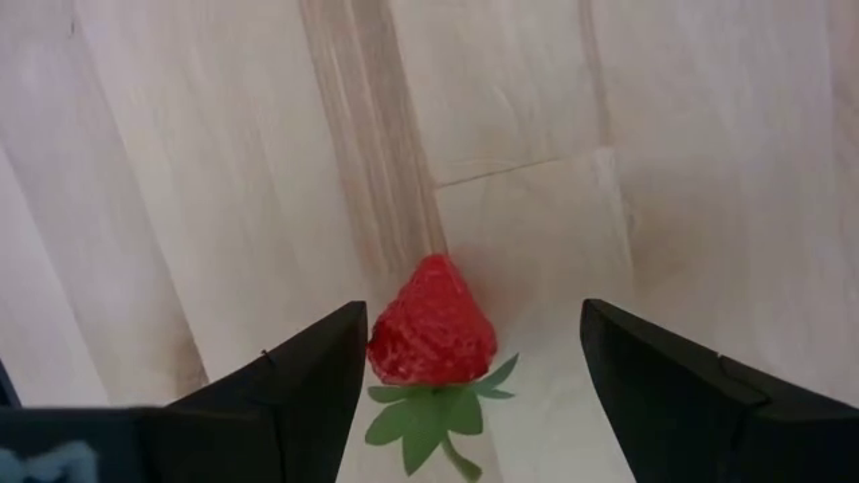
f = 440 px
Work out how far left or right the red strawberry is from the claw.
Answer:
left 0.010 metres
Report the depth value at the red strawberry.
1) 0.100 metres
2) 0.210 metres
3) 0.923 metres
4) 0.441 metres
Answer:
1)
